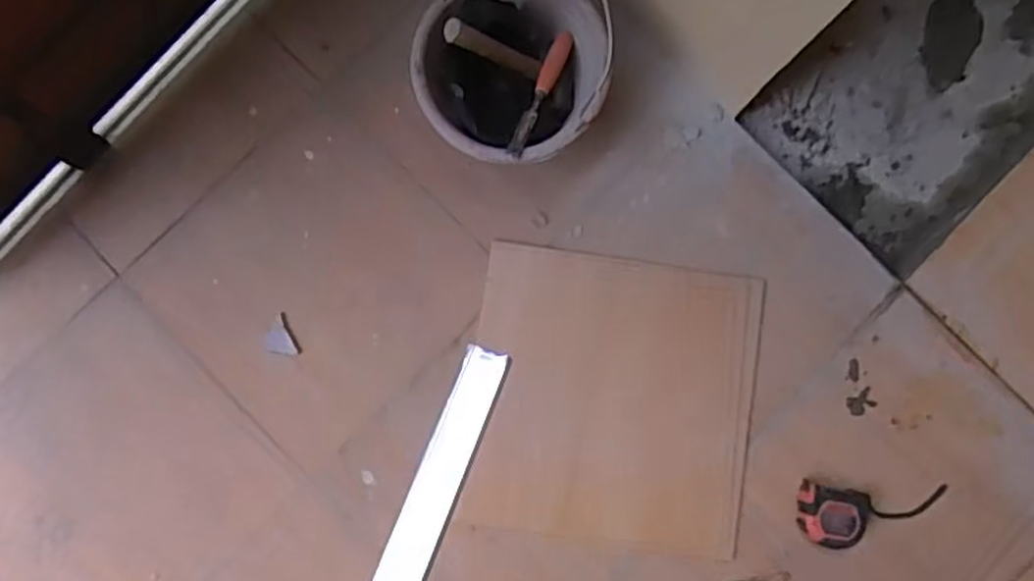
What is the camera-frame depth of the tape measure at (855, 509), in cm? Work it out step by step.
Edge pixels: (797, 489), (943, 495)
Physical span across the line of sight ≈ 20.4 cm
Span in the image = √((943 − 797)² + (495 − 489)²) = 146 px
Focal length ≈ 760 px
Distance = focal length × physical span / span in the image = 760 × 20.4 / 146 = 106.2 cm
